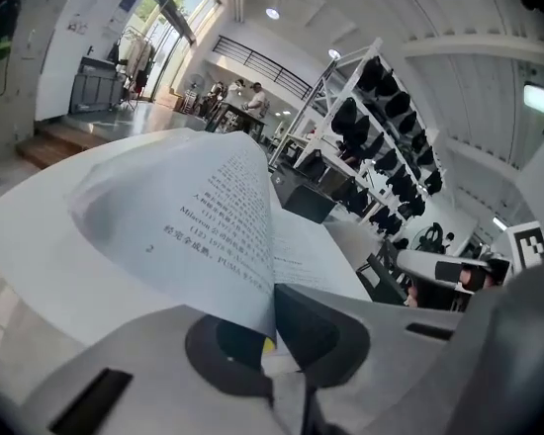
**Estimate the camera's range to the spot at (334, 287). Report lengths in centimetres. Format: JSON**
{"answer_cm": 22.3}

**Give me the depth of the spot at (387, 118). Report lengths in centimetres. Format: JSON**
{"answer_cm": 96.7}

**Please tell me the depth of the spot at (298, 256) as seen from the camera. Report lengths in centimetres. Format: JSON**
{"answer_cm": 24.0}

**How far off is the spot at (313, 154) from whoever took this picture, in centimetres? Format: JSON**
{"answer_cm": 90.6}

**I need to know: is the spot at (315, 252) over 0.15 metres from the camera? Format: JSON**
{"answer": true}

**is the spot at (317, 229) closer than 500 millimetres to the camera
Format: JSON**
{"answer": true}

